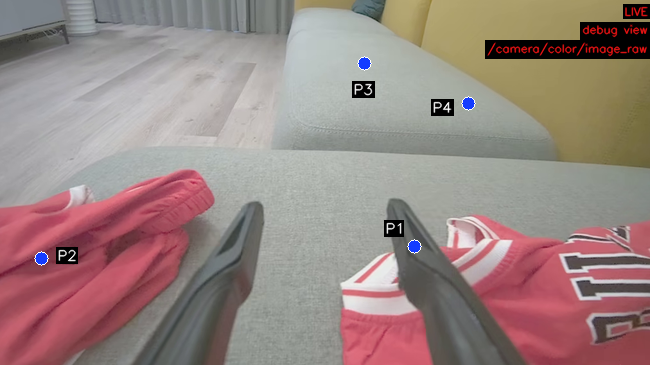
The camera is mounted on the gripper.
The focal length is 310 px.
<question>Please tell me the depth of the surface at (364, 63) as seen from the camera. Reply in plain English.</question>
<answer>From the viewpoint of this photo, the surface at (364, 63) is 827 mm away.</answer>
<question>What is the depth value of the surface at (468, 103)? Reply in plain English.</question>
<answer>The distance from the camera to the surface at (468, 103) comes out to 645 mm.</answer>
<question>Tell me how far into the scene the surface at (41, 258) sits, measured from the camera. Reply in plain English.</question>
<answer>The image puts the surface at (41, 258) at a depth of 160 mm.</answer>
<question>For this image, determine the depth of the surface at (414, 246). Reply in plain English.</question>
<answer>From the lens, the surface at (414, 246) is about 82 mm away.</answer>
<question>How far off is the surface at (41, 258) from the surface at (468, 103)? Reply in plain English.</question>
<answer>The real-world distance between the surface at (468, 103) and the surface at (41, 258) is approximately 691 mm.</answer>
